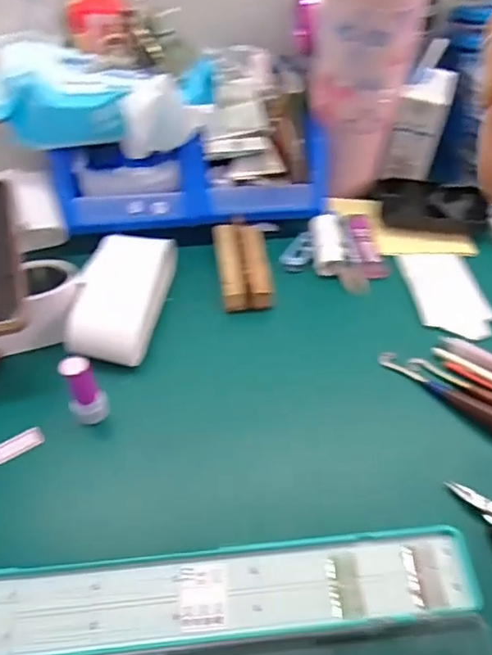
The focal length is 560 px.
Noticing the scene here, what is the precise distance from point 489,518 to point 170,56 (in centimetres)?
47.0

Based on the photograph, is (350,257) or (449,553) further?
(350,257)

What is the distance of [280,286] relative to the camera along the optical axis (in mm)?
521

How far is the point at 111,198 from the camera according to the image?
1.721ft

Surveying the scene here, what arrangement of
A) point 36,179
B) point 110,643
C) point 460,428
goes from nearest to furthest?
point 110,643, point 460,428, point 36,179

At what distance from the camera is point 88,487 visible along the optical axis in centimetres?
44.5

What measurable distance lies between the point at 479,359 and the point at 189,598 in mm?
294

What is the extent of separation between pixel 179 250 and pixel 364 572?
32.3 cm

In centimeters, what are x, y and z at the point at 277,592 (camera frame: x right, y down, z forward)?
(2.0, 16.7, 33.8)

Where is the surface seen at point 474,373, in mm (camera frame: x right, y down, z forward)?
(187, 38, 453)

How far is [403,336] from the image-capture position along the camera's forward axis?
1.576 ft

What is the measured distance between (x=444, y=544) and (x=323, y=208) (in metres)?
0.32

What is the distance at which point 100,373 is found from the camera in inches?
17.90

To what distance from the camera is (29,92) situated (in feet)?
1.51

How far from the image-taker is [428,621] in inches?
12.65

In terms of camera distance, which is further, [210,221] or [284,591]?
[210,221]

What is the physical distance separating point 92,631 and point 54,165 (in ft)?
1.25

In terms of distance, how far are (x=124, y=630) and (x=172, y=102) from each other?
0.40 meters

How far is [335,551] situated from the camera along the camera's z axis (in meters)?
0.35

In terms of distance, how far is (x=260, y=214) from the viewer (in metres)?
0.53

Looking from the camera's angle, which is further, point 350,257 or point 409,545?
point 350,257

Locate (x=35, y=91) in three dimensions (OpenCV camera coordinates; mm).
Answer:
(-158, -177, 457)

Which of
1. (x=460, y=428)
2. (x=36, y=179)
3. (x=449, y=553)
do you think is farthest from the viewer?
(x=36, y=179)
